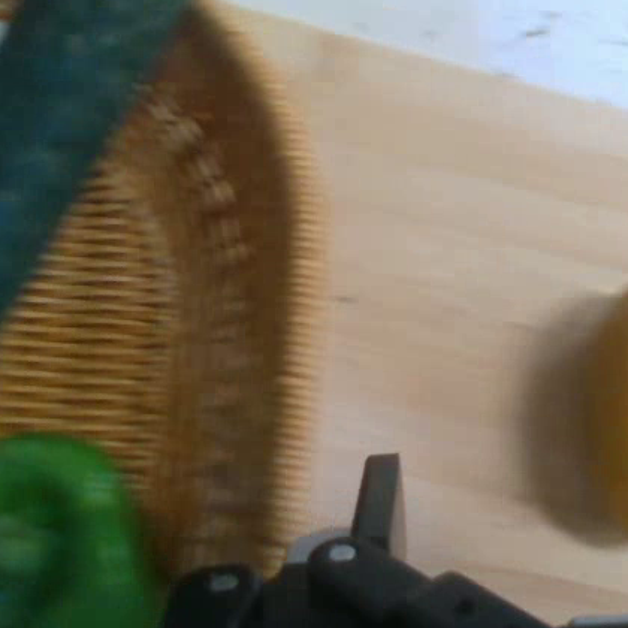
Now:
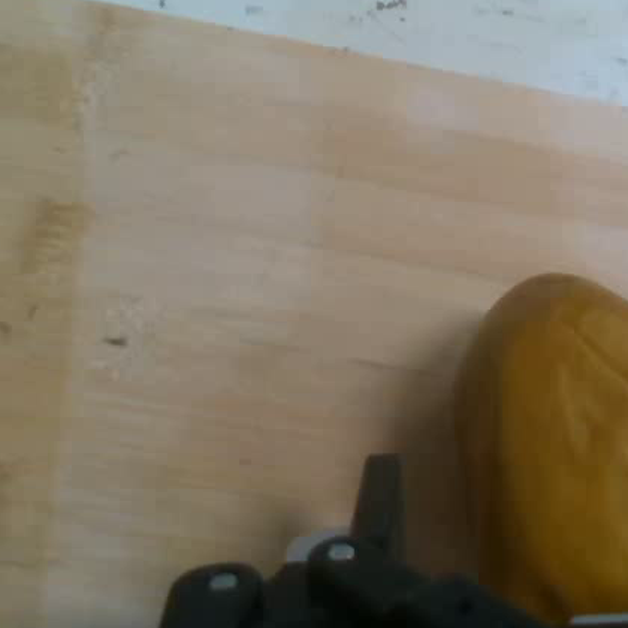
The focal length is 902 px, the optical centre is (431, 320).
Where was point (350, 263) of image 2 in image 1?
[510, 250]
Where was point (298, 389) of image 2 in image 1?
[475, 342]
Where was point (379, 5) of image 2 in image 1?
[527, 33]
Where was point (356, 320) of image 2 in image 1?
[514, 293]
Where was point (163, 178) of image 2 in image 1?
[377, 179]
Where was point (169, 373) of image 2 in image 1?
[389, 327]
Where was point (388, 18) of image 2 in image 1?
[534, 45]
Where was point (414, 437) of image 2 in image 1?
[555, 380]
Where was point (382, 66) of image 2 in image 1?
[531, 90]
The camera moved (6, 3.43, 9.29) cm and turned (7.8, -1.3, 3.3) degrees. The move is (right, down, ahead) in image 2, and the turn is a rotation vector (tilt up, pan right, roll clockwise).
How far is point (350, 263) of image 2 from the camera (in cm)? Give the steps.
In image 1: (510, 250)
Lens distortion: small
Without the rotation = (510, 250) rotated by (-7.8, 1.3, -3.3) degrees = (530, 368)
Parallax in x = 530 - 350 = 180 px
Pixels from centre = 530 - 431 = 99 px
Depth = (focal length * move right - pixels from centre * move ahead) / parallax = (902 * 6 - 99 * 9.29) / 180 = (5412 - 919.71) / 180 = 4492.29 / 180 = 25.0 cm
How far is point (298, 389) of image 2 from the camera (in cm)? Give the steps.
In image 1: (475, 342)
Lens distortion: small
Without the rotation = (475, 342) rotated by (-7.8, 1.3, -3.3) degrees = (501, 463)
Parallax in x = 501 - 298 = 203 px
Pixels from centre = 501 - 431 = 70 px
Depth = (focal length * move right - pixels from centre * move ahead) / parallax = (902 * 6 - 70 * 9.29) / 203 = (5412 - 650.3) / 203 = 4761.7 / 203 = 23.5 cm
